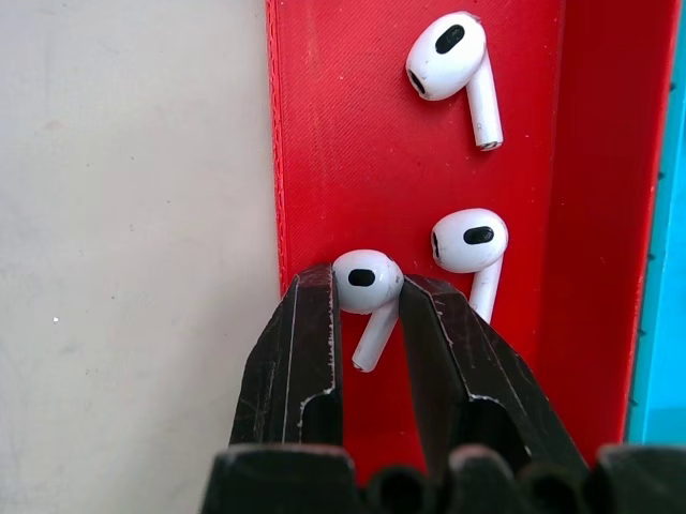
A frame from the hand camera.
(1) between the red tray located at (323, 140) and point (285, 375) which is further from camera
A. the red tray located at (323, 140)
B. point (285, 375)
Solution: A
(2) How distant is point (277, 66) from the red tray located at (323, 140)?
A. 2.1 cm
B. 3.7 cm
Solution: A
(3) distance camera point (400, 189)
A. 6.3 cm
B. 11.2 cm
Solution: B
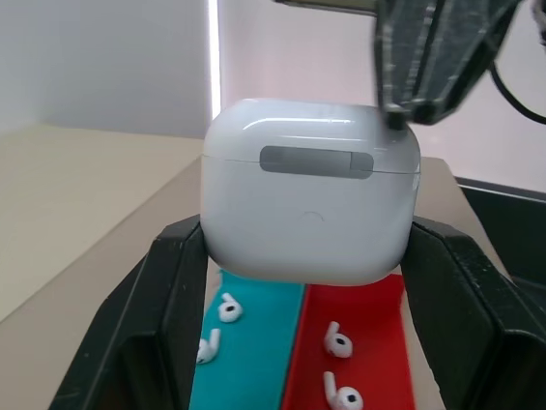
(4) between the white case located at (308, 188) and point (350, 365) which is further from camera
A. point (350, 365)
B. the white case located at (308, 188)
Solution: A
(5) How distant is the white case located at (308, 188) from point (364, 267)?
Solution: 2.3 cm.
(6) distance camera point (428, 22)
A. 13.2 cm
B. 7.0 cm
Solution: B
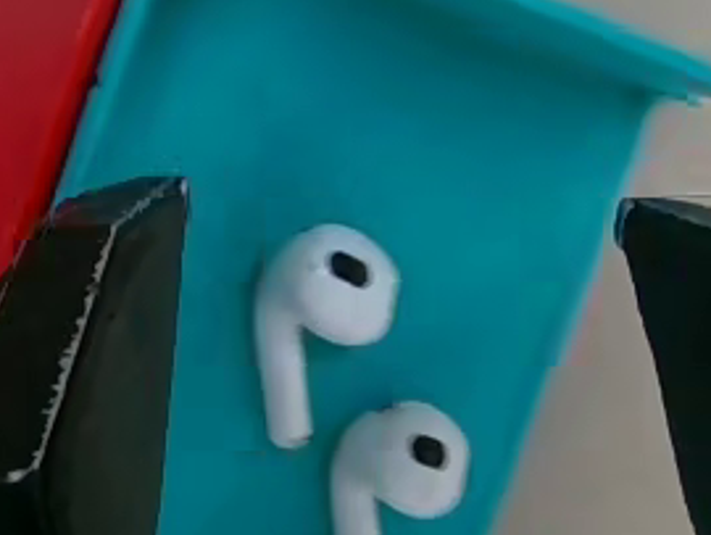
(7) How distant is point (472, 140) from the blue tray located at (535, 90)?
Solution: 1.1 cm.
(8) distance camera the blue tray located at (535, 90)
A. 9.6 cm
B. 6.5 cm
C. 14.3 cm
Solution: C
